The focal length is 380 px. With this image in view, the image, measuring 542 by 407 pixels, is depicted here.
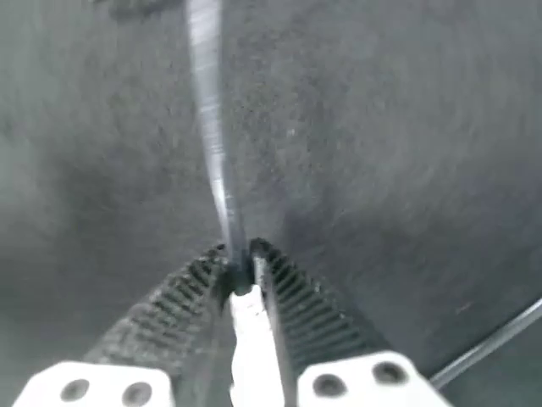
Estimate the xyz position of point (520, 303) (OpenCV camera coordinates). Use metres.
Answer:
(0.090, 0.037, 0.137)

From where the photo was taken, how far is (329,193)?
0.140m

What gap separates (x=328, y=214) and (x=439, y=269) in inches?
1.75

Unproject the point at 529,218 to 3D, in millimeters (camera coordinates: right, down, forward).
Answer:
(90, 7, 131)

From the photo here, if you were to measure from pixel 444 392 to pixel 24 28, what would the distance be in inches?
8.34

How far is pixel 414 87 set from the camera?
0.425 feet

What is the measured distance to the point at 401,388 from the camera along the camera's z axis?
0.073 m

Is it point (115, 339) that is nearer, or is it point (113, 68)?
point (115, 339)

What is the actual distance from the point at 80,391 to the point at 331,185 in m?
0.098

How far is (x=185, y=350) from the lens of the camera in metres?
0.084

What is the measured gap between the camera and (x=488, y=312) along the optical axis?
0.139 m

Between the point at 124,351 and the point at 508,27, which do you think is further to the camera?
the point at 508,27

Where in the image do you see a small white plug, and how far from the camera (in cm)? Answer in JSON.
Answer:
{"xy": [247, 315], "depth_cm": 12.3}

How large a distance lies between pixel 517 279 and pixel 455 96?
6.8cm

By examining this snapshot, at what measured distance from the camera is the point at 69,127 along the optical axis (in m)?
0.151

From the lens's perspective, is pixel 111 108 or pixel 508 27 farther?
pixel 111 108

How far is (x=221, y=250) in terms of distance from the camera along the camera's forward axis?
0.401 feet

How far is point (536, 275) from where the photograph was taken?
13.4 cm
